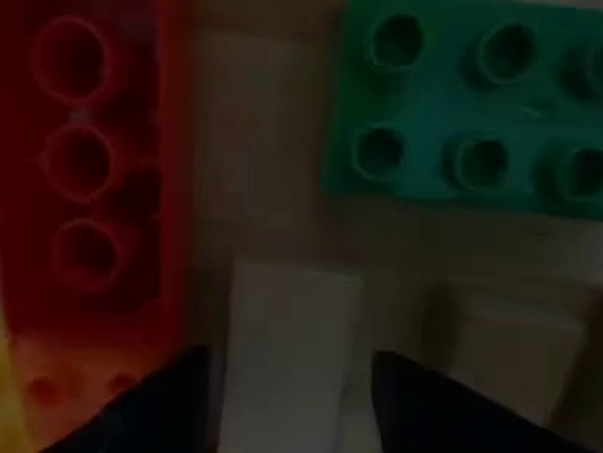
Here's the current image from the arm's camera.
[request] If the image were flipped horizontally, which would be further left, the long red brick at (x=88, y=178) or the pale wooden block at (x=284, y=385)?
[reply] The pale wooden block
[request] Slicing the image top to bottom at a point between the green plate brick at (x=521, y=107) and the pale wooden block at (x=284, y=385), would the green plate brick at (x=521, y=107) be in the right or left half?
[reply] Right
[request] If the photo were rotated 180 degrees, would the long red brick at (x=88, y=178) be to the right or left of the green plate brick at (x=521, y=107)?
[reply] Right
